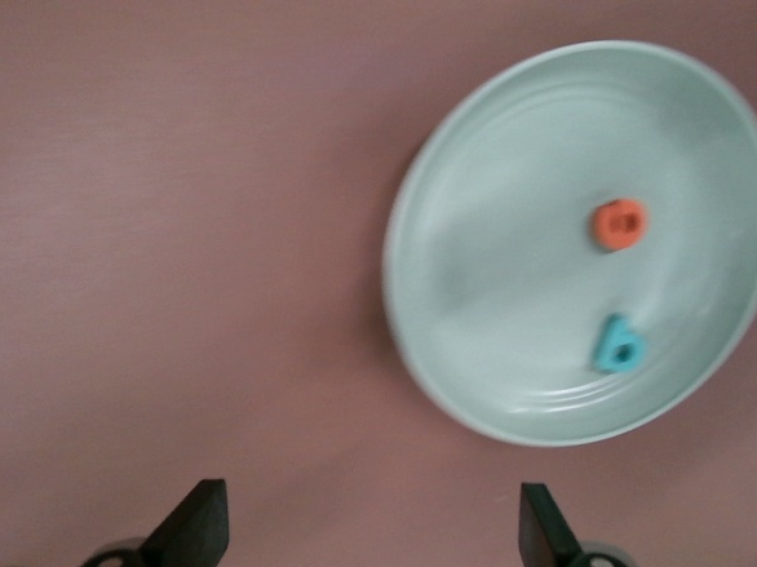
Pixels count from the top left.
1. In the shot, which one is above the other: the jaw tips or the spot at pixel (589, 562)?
In the shot, the jaw tips are above the spot at pixel (589, 562).
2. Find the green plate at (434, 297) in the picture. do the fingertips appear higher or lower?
In the picture, the fingertips appear lower than the green plate at (434, 297).
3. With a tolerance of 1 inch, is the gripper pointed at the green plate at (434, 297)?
No
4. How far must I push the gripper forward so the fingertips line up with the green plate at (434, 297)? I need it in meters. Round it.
0.09 meters along the approach axis.
